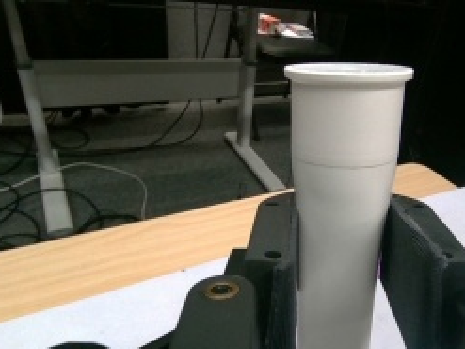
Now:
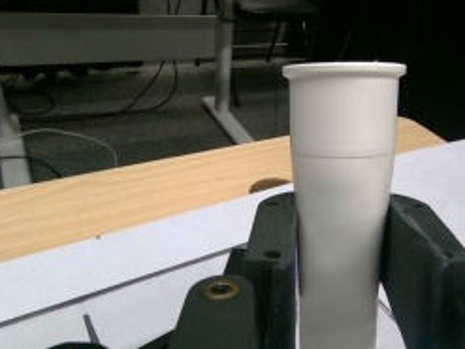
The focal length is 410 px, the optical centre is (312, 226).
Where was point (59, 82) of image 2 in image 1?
[93, 118]
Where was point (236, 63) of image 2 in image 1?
[256, 99]
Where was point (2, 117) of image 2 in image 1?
[45, 153]
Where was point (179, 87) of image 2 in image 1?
[203, 123]
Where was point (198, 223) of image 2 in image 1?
hidden
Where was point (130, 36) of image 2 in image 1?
[162, 79]
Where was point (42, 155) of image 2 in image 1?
[78, 187]
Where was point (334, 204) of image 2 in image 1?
moved
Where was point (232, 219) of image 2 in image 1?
hidden
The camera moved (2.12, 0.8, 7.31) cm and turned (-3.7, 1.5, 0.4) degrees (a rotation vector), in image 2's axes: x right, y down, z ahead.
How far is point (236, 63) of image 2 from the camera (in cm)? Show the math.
In image 1: (256, 99)
Lens distortion: small
With the camera's turn undone = (256, 99) rotated by (3.7, -1.5, -0.4) degrees = (243, 69)
Shift in x = 243 - 236 = 7 px, too small to triangulate
Estimated depth ~ 217.0 cm
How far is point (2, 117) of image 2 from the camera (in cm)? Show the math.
In image 1: (45, 153)
Lens distortion: small
With the camera's turn undone = (45, 153) rotated by (3.7, -1.5, -0.4) degrees = (25, 126)
Shift in x = 25 - 2 = 23 px
Pixels from centre = 25 - 312 = -287 px
Depth = (focal length * move right - pixels from centre * move ahead) / shift = (410 * 2.12 - (-287) * 7.31) / 23 = (869.2 - (-2097.97)) / 23 = 2967.17 / 23 = 129.0 cm
